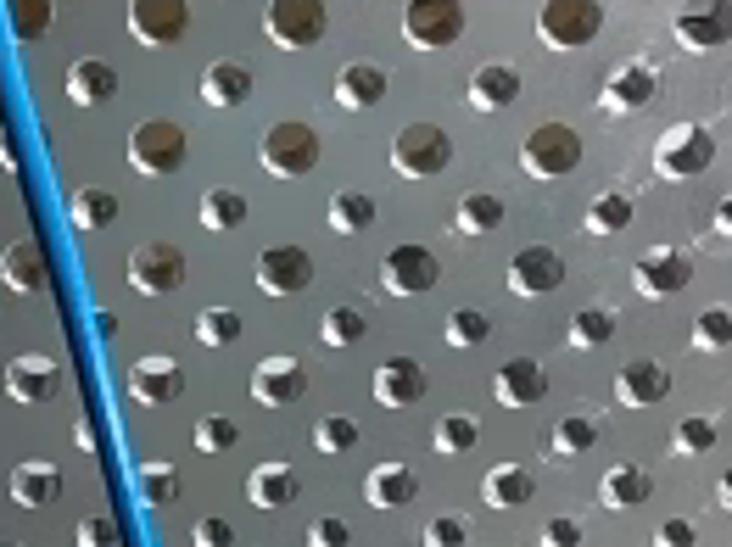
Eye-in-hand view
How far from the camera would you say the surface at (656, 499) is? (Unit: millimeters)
Approx. 293 millimeters.
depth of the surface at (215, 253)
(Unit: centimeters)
Approx. 26.4 centimeters.
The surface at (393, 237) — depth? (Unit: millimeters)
Approx. 266 millimeters.
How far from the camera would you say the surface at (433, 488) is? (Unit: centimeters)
Approx. 28.6 centimeters.
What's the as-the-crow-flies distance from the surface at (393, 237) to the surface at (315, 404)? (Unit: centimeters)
Approx. 3.2 centimeters.
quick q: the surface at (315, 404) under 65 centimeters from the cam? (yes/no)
Yes.
